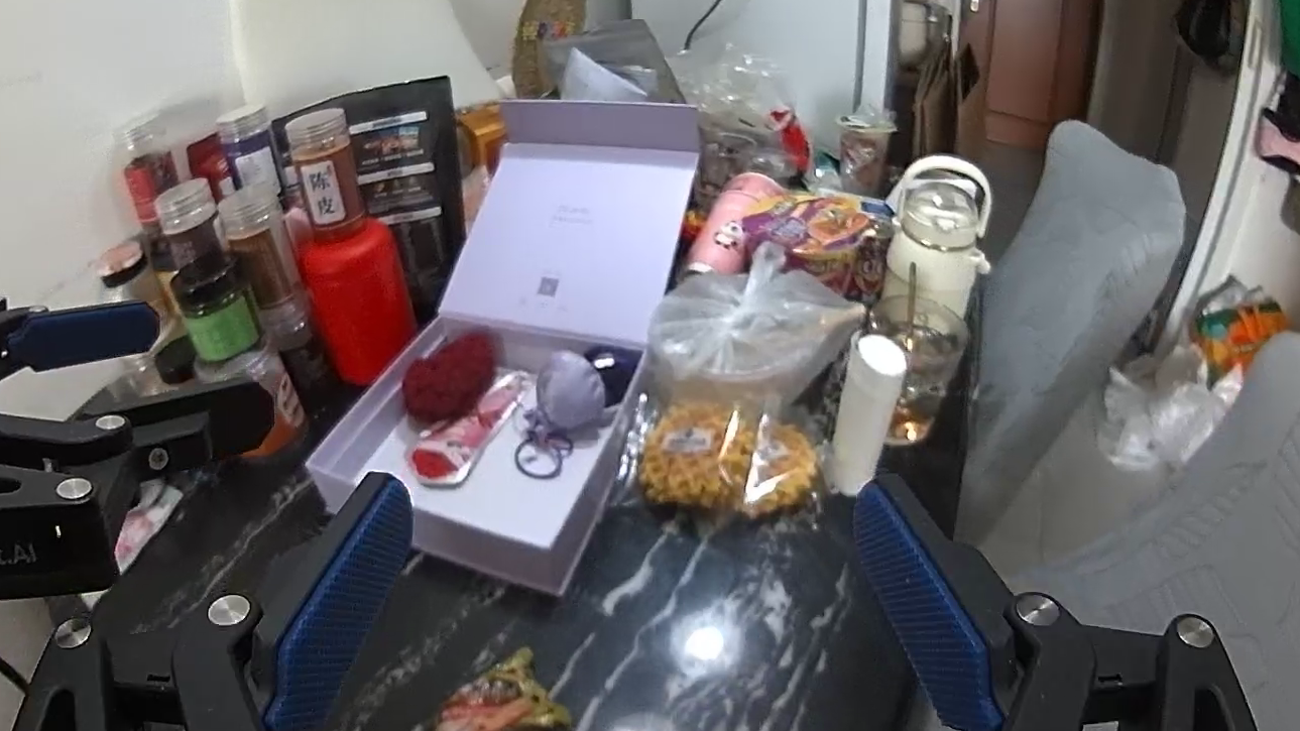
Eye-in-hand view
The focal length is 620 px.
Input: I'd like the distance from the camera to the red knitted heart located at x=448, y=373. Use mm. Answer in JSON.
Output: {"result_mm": 529}
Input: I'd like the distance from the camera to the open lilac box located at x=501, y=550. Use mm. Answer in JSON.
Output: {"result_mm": 392}
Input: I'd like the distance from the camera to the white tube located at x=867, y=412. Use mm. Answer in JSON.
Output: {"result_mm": 421}
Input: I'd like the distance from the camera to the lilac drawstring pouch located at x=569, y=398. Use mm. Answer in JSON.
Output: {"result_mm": 508}
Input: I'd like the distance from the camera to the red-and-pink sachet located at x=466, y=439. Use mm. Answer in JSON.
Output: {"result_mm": 517}
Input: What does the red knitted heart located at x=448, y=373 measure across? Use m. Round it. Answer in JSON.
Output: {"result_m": 0.07}
